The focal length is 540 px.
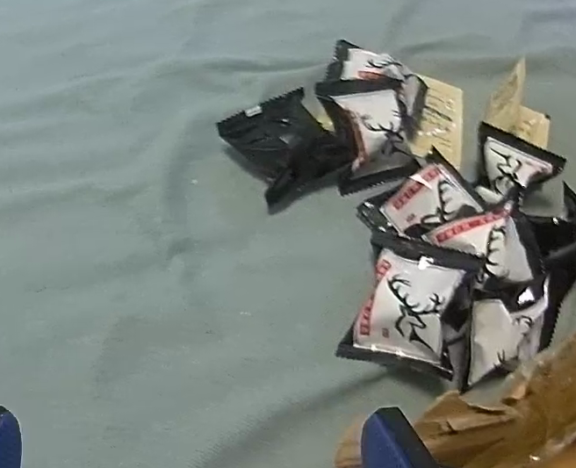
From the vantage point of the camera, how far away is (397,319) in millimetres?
235

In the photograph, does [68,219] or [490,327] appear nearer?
[490,327]

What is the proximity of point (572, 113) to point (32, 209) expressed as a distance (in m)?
0.385

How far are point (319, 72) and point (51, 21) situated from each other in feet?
0.686

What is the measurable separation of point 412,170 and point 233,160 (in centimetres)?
10.4

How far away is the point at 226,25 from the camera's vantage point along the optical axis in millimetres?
378

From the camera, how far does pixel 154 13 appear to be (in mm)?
381

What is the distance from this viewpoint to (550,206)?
317mm

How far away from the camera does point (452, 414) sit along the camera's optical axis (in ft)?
0.519

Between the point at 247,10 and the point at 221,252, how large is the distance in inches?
8.57

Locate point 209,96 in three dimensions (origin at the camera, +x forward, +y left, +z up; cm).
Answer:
(33.1, 4.7, 8.7)

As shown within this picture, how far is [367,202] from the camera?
293 millimetres

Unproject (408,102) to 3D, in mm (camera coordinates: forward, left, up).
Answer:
(329, -77, 82)

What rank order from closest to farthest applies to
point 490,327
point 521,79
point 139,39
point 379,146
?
point 490,327 → point 379,146 → point 521,79 → point 139,39

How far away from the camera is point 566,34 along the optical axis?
446 millimetres

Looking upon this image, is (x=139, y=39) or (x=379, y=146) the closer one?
(x=379, y=146)

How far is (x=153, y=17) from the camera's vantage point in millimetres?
378

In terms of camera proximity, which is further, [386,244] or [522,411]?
[386,244]

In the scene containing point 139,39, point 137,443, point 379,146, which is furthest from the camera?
point 139,39

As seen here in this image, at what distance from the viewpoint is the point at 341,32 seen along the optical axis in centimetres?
38.8

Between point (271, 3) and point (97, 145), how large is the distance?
0.193 m

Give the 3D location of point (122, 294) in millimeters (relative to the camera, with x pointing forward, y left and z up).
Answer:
(249, 79, -29)

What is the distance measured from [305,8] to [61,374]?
323 millimetres
